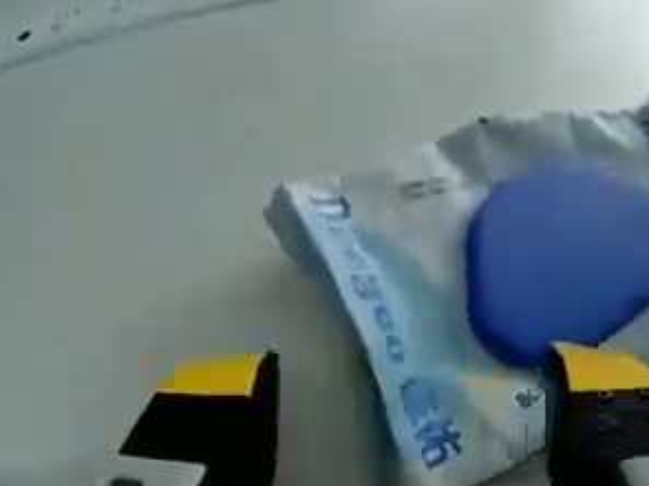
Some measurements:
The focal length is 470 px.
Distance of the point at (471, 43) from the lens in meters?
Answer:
0.239 meters
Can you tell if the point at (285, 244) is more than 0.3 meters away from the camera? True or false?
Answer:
False
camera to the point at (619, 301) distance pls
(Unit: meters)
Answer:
0.146 meters
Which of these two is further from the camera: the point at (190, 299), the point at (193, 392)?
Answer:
The point at (190, 299)
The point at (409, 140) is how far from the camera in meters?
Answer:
0.199 meters
